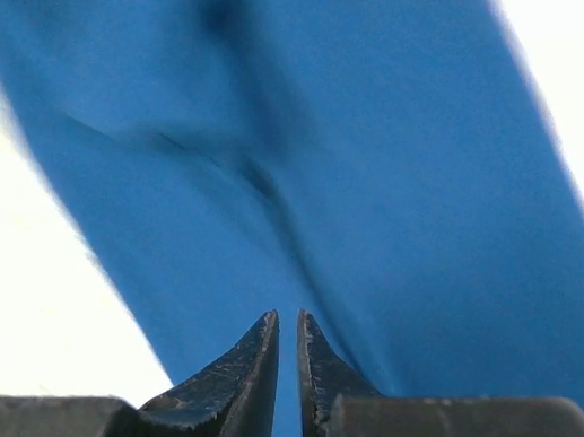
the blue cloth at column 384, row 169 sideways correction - 0.039 m right
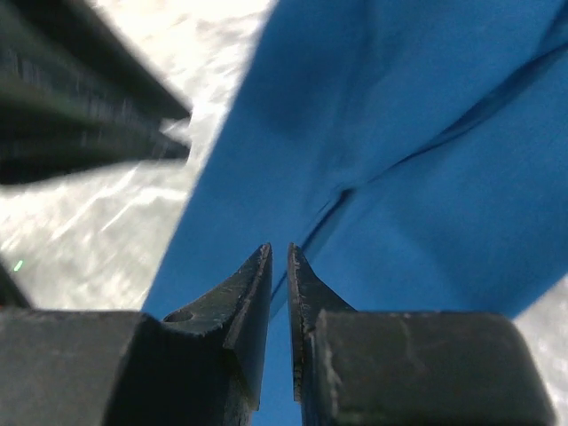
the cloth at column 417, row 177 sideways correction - 0.075 m right
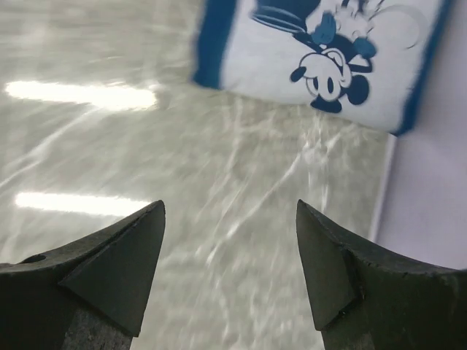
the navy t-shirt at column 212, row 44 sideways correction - 0.022 m left
